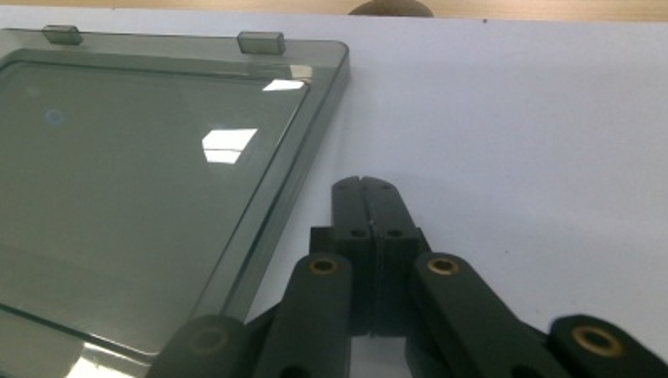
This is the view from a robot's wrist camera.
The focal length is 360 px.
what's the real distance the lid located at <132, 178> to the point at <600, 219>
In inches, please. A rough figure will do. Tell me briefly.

My estimate is 6 in.

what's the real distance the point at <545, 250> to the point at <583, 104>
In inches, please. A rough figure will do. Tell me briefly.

My estimate is 2 in.

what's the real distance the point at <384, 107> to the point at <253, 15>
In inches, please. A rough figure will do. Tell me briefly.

My estimate is 4 in.

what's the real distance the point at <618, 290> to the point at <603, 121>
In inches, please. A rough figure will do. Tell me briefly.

My estimate is 2 in.

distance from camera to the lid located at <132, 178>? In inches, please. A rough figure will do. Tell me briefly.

Roughly 5 in.

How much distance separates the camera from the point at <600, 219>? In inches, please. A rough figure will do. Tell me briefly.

The point at <600, 219> sits about 4 in away.

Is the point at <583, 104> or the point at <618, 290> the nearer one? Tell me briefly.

The nearer one is the point at <618, 290>.

